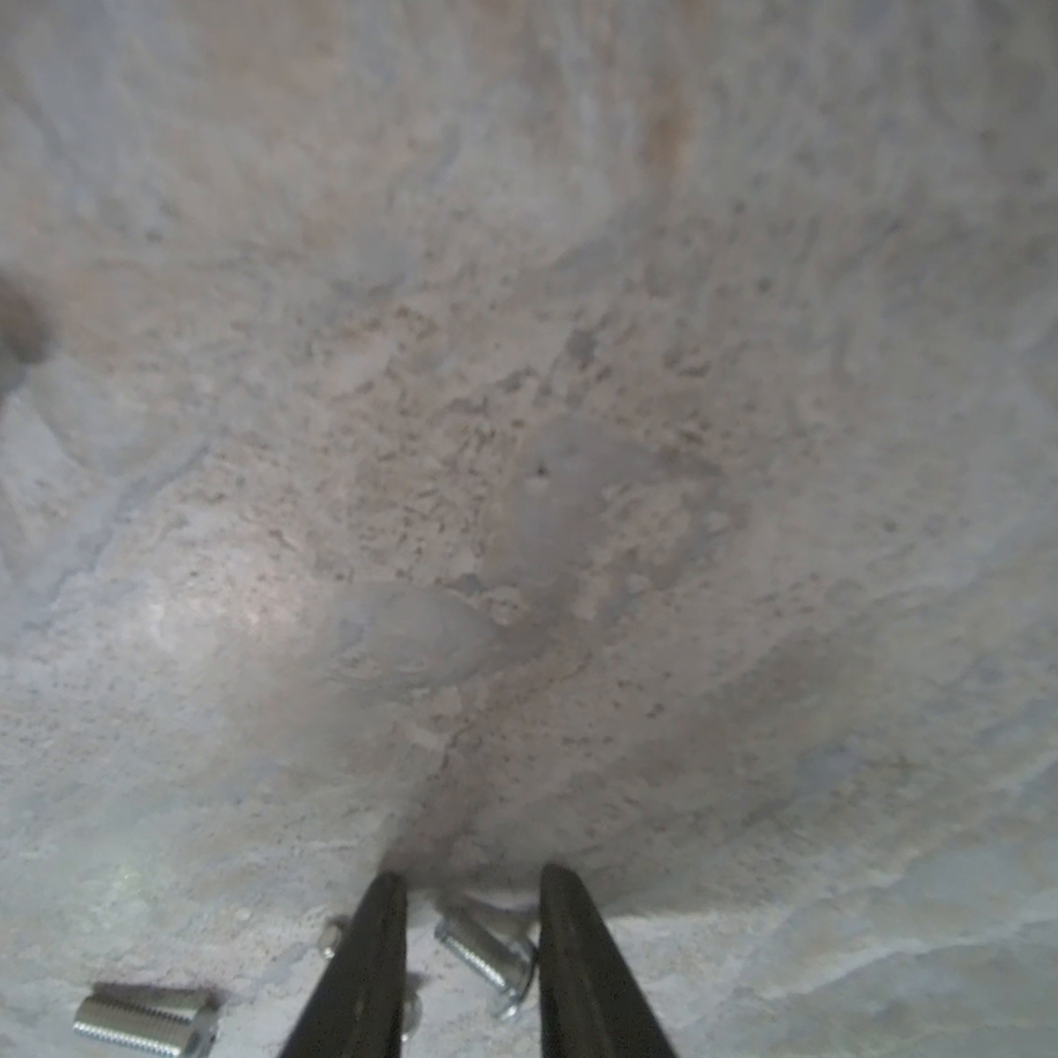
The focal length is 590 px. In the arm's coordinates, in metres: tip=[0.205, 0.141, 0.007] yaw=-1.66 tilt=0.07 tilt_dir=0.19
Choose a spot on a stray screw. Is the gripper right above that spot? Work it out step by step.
Stray screw: at (494, 957)
Spot straight below the gripper: (476, 894)
Offset right in the picture ≈ 0.003 m
Offset up in the picture ≈ -0.012 m
Picture right, in the arm's axes = (cos(yaw), sin(yaw)) = (cos(-1.66), sin(-1.66)) = (-0.089, -0.996)
Picture up, in the arm's axes = (-sin(yaw), cos(yaw)) = (0.996, -0.089)
Move = offset right × picture right + offset up × picture up = 0.003 × (-0.089, -0.996) + (-0.012) × (0.996, -0.089) = (-0.012, -0.002) m
Goal = tip + move = (0.205, 0.141) + (-0.012, -0.002) = (0.193, 0.139) m
Length of the move = √((-0.012)² + (-0.002)²) = 0.012 m
Lined up (within 0.02 m)? 0.012 < 0.02, so yes
